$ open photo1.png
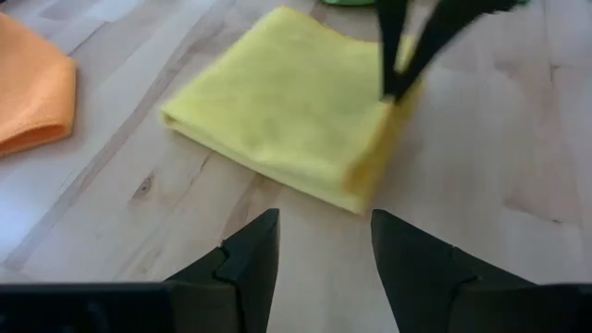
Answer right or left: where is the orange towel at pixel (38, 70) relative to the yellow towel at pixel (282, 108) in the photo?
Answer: left
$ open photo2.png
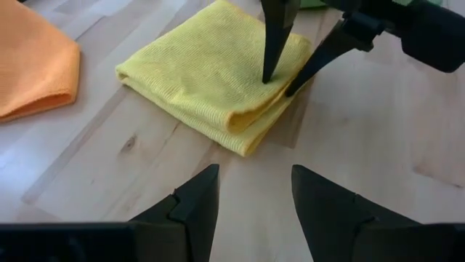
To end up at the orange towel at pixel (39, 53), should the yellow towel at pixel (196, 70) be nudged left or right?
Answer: left
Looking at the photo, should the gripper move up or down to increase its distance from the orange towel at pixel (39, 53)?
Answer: down
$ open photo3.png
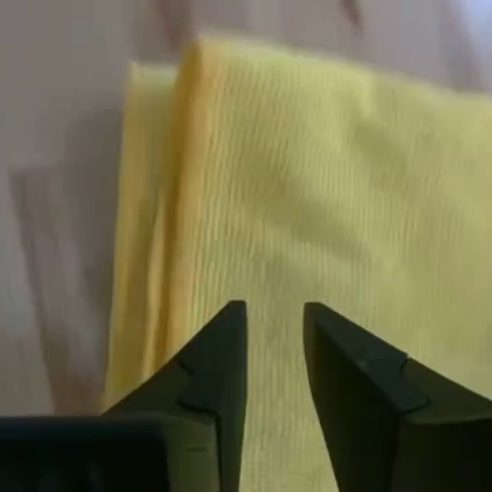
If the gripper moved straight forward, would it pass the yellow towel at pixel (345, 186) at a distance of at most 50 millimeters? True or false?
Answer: true
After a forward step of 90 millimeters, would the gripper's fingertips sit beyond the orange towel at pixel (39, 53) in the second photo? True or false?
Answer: false
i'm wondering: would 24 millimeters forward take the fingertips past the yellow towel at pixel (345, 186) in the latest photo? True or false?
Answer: false
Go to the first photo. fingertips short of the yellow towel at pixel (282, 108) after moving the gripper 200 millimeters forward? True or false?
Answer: false
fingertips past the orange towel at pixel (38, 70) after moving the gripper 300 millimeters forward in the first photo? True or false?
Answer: true
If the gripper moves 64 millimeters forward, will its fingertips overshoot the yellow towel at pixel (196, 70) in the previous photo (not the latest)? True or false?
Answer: false
